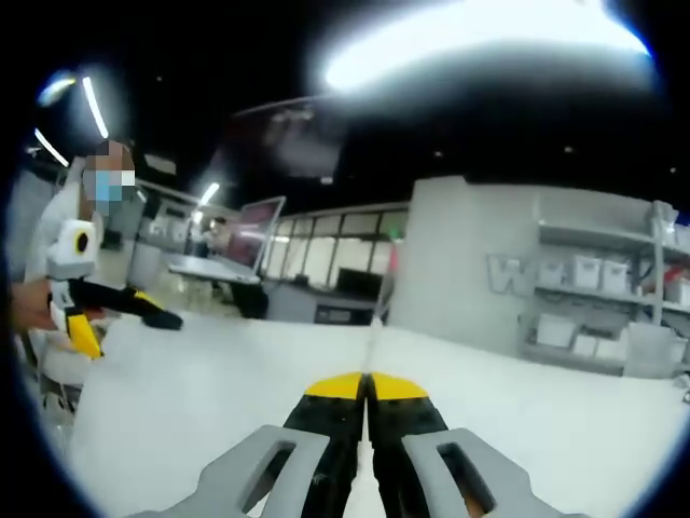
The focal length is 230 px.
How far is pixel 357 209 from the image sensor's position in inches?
176.85

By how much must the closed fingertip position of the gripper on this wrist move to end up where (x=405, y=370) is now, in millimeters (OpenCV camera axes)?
(100, 202, 395)

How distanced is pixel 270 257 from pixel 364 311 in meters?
4.082

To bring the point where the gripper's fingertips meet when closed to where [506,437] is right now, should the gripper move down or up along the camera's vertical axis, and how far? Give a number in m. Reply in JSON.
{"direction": "down", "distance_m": 0.203}

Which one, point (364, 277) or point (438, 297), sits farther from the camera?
point (364, 277)

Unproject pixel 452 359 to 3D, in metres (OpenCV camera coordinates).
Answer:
(0.316, 0.320, 0.704)

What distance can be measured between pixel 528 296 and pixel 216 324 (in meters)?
2.124

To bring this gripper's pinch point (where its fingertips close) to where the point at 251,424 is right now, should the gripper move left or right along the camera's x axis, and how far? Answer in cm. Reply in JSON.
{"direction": "left", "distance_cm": 13.5}

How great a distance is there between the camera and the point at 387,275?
2.865 meters

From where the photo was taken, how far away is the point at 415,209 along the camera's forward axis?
304.2cm

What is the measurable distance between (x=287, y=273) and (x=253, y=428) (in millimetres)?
5446

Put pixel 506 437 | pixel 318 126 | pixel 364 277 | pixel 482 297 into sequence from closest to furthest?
pixel 506 437 < pixel 318 126 < pixel 482 297 < pixel 364 277

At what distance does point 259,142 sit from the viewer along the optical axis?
0.652 m

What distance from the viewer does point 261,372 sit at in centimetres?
32.8

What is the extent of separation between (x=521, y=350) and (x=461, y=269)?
1.226 meters

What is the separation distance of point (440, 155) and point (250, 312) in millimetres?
3091

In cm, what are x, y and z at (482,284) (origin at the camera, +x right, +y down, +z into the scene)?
(143.9, 19.5, 243.8)

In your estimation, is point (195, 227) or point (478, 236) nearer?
point (478, 236)

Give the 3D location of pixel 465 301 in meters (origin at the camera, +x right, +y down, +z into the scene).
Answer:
(1.244, 0.404, 2.516)

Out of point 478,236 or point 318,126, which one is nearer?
point 318,126

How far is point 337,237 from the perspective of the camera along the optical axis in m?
4.618

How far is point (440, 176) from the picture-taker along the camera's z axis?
9.622 ft

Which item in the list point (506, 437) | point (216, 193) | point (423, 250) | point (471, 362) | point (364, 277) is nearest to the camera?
point (506, 437)

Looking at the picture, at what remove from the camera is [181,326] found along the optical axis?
1.167 ft

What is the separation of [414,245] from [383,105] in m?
1.819

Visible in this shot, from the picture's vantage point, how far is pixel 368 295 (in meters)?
3.223

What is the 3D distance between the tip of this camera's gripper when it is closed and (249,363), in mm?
326
